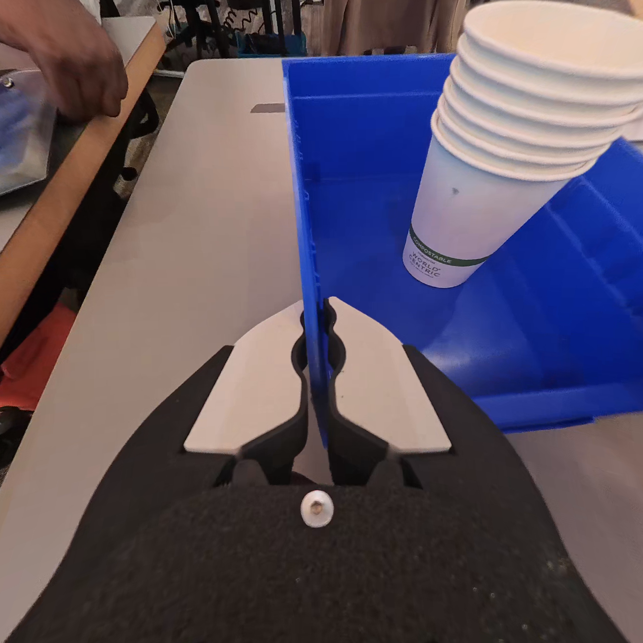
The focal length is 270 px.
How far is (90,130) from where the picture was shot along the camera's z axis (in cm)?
29.2

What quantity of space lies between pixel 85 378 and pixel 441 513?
26.1 centimetres

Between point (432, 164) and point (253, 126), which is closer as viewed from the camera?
point (432, 164)

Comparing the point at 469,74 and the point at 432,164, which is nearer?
the point at 469,74

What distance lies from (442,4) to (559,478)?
5.938 feet

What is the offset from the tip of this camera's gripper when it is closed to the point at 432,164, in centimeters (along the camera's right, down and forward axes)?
(6.9, -8.7, 2.2)

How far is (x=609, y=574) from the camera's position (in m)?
0.153

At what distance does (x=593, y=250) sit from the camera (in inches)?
7.39

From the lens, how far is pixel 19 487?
6.94 inches

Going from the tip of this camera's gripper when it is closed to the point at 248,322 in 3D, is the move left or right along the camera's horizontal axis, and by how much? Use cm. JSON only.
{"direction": "left", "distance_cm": 6.1}

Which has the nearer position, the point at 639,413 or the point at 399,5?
the point at 639,413

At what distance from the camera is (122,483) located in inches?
2.22

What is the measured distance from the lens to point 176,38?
79.18 inches

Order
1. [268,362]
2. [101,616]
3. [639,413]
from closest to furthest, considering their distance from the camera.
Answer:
[101,616], [268,362], [639,413]

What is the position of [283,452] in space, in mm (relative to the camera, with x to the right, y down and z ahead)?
(-10, 34, 71)

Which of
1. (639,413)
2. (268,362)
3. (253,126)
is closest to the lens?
(268,362)

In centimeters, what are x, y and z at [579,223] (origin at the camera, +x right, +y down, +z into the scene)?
(18.6, -7.0, 19.4)

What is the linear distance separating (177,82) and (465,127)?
2.724m

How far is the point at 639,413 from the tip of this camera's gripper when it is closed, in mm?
245

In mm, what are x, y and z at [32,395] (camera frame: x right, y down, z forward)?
(-711, 182, 664)

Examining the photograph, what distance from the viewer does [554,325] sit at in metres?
0.218

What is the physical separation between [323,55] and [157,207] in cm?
160.9

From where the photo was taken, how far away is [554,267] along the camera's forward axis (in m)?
0.213

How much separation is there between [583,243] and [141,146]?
198.9cm

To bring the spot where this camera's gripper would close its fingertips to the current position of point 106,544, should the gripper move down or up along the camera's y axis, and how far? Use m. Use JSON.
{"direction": "down", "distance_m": 0.049}

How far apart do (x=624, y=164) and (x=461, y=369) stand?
0.532 feet

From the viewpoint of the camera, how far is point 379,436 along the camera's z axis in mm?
66
